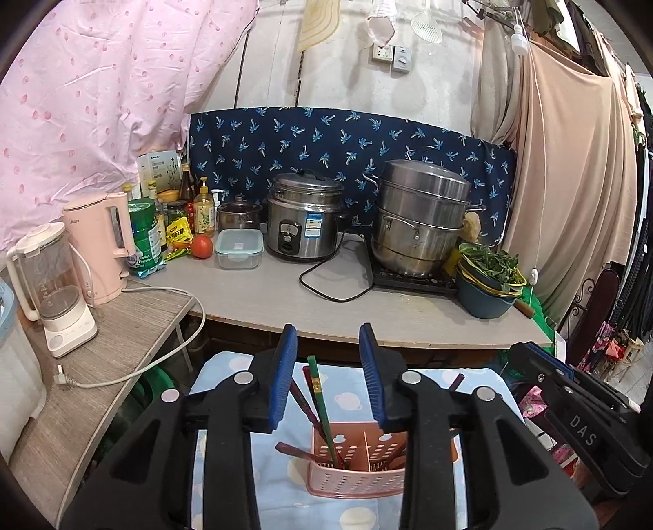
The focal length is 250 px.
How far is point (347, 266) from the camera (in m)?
0.833
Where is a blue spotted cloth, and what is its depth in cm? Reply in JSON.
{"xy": [239, 148], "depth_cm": 92.9}
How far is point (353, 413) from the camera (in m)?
0.390
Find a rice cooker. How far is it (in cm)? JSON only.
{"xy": [307, 208], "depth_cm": 72.8}
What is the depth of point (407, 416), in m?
0.064
